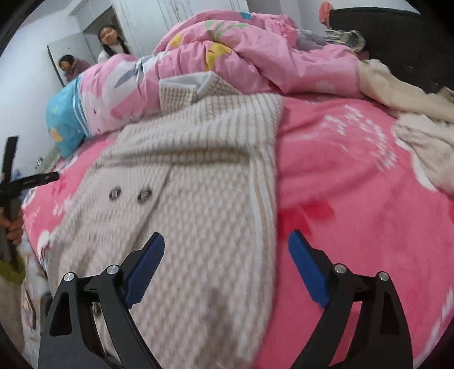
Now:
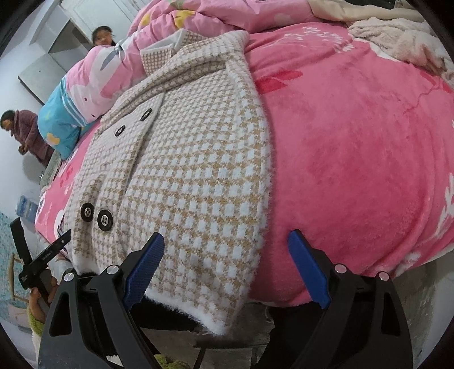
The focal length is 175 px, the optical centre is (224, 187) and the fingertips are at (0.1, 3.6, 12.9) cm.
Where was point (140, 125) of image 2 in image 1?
[136, 210]
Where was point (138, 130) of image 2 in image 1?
[133, 214]
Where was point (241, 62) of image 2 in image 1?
[269, 168]
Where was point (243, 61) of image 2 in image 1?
[272, 168]
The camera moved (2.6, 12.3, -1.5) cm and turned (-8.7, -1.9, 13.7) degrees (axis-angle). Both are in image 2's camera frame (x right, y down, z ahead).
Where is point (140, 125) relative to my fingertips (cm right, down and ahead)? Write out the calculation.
In image 1: (136, 210)
Lens distortion: too large to triangulate
Depth ~ 24.1 cm
Right of the camera ~ -13.3 cm
Down from the camera ~ -9.8 cm
From the fingertips = (right, down, depth) - fingertips = (-13.3, -9.8, 24.1) - (0.1, 3.6, 12.9) = (-13.4, -13.4, 11.2) cm
Between the fingers? no
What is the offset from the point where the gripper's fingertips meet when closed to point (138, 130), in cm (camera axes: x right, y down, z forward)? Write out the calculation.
In image 1: (133, 214)
Lens distortion: too large to triangulate
Depth ~ 23.4 cm
Right of the camera ~ -13.3 cm
Down from the camera ~ -8.8 cm
From the fingertips = (right, down, depth) - fingertips = (-13.3, -8.8, 23.4) - (0.1, 3.6, 12.9) = (-13.4, -12.4, 10.5) cm
Between the fingers? no
